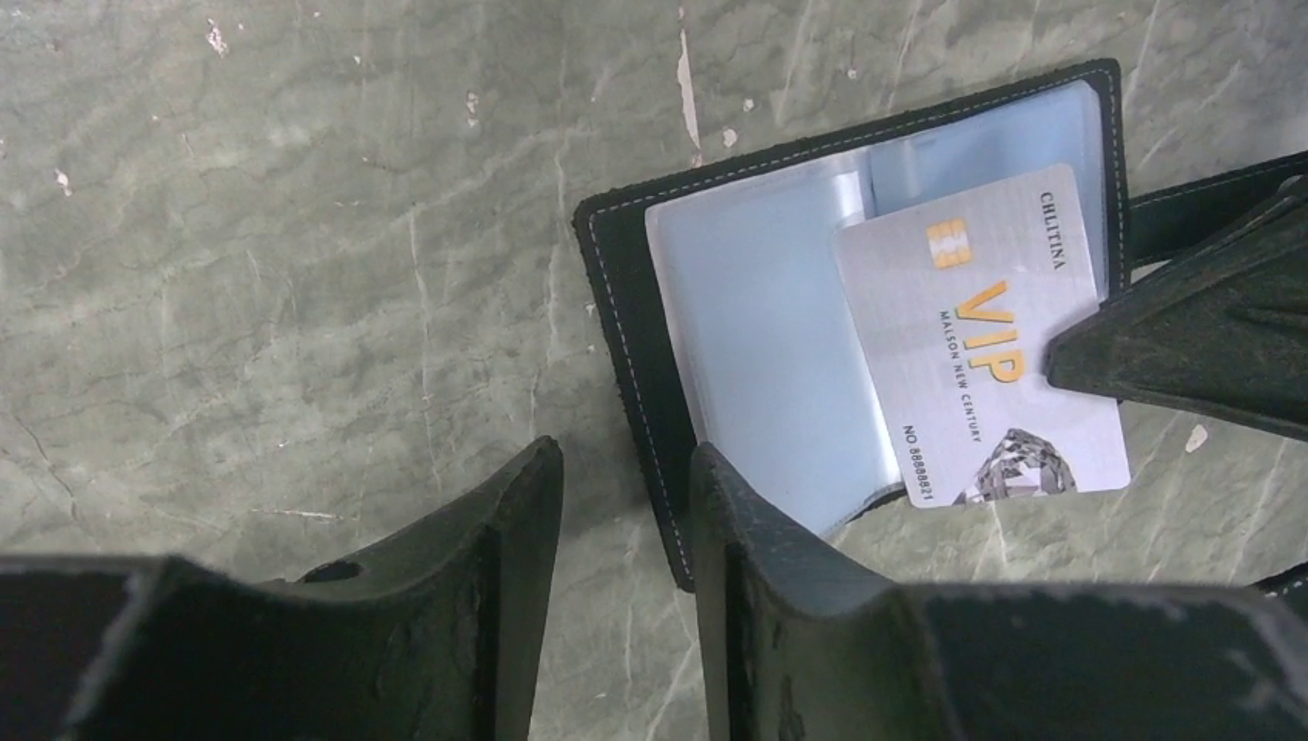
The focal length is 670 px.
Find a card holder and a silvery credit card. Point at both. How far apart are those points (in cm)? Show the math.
Card holder: pixel (714, 261), depth ≈ 15.5 cm
Silvery credit card: pixel (964, 269), depth ≈ 16.2 cm
Offset across the image ≈ 6.2 cm
Depth offset = 16.2 − 15.5 = 0.7 cm
Straight-line distance = √(offset across the image² + depth offset²) = √(6.2² + 0.7²) = 6.2 cm
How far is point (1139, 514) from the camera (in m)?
0.231
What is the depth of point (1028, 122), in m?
0.167
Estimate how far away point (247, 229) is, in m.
0.133
